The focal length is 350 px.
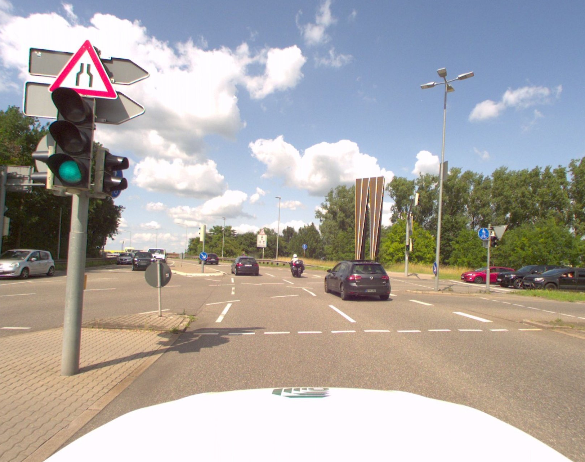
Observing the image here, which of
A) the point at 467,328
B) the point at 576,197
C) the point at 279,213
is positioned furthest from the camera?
the point at 576,197

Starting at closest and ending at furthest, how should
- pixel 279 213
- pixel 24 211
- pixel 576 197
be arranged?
1. pixel 24 211
2. pixel 279 213
3. pixel 576 197

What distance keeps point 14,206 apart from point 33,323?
29525 millimetres

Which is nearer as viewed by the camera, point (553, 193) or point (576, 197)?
point (553, 193)

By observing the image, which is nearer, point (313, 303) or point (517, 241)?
point (313, 303)

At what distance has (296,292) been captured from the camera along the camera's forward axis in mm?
15262

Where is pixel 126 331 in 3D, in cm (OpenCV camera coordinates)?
(-320, 194, 667)

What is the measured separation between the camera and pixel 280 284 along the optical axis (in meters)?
19.3

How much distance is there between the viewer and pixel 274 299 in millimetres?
12689

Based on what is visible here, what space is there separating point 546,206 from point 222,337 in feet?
294

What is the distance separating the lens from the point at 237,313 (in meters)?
9.34

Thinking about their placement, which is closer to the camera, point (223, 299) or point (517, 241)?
point (223, 299)

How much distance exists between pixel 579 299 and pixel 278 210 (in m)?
31.9

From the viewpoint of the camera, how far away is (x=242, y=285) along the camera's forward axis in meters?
18.5

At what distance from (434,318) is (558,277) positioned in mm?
15829

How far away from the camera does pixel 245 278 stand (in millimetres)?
22924

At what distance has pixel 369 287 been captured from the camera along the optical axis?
11.7 metres

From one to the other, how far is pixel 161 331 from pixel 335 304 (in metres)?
6.05

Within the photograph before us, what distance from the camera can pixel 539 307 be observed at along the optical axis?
11944mm

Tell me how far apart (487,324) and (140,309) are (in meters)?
8.89

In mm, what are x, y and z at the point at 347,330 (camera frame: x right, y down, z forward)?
(1157, 2085, 7267)

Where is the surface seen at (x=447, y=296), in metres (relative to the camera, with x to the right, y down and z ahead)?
(6.44, 2.73, 14.27)

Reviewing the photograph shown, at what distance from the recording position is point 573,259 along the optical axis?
195 ft
